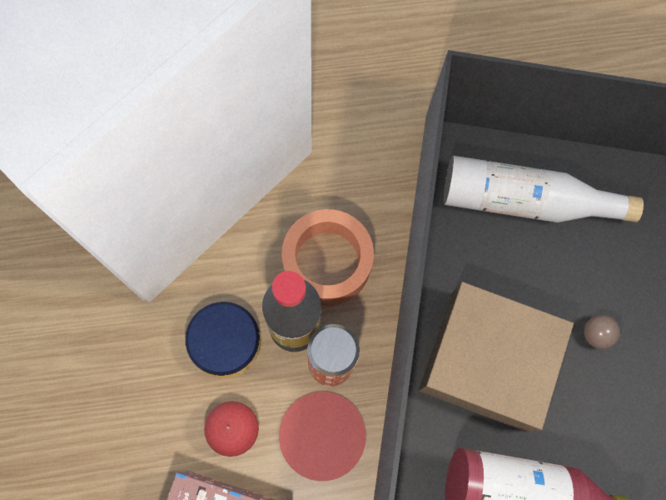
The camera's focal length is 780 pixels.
**Question:** Looking at this photo, what's the depth of the coaster near (322, 436) in mm? Format: JSON
**Answer:** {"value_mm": 895}

**Question:** How far from the camera would you say the box near (497, 357) is in mm? Format: JSON
**Answer:** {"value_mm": 854}

**Question:** distance from camera to the can near (332, 354) in mm? Format: JSON
**Answer:** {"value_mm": 788}

**Question:** Guess how far the bottle near (531, 192) is from the lens. Use mm. Format: JSON
**Answer:** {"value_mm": 914}

**Question:** Tell which is farther away: point (304, 410) or point (124, 101). Format: JSON
**Answer:** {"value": "point (304, 410)"}

**Question:** Range to point (576, 244) in mm? Format: JSON
**Answer:** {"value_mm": 960}

**Question:** Could you check if point (637, 282) is closer to the camera than 560 millimeters? Format: JSON
**Answer:** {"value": false}

**Question:** How far is point (608, 51) from where the picture was taken in mm? Format: JSON
**Answer:** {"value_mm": 1031}

